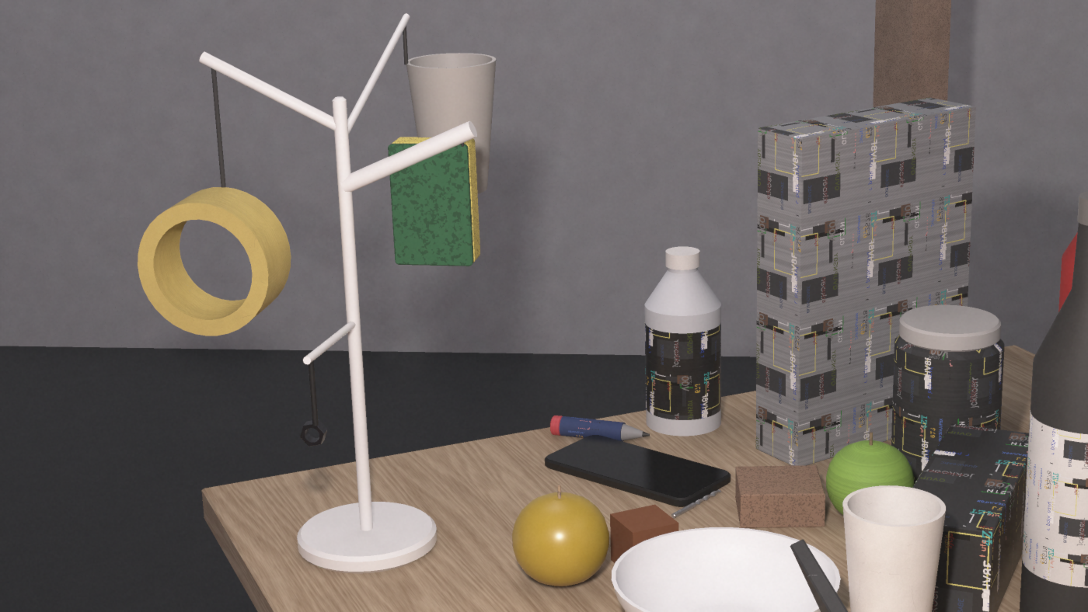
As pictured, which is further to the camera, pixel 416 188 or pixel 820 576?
pixel 416 188

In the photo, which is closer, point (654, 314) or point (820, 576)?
point (820, 576)

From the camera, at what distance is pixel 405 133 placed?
4.12 m

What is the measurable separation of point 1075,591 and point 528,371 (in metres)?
2.94

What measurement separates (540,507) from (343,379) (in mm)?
2839

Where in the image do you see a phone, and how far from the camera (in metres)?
(638, 470), 1.510 metres

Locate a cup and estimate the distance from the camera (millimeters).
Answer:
(455, 99), 1451 millimeters

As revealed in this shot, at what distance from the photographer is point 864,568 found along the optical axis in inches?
45.73

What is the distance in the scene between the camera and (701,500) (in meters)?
1.46

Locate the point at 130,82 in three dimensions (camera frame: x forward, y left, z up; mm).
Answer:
(4171, 954, 516)

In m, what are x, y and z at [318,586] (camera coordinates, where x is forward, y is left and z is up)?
(1.337, 0.167, -0.208)

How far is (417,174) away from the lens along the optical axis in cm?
130.4

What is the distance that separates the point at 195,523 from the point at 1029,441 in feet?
7.81

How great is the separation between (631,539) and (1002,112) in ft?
9.31

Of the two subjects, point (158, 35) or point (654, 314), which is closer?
point (654, 314)

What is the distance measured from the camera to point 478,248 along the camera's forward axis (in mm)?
1334

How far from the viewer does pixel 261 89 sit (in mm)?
1305

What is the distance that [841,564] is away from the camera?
1.35 metres

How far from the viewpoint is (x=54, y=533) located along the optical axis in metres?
3.34
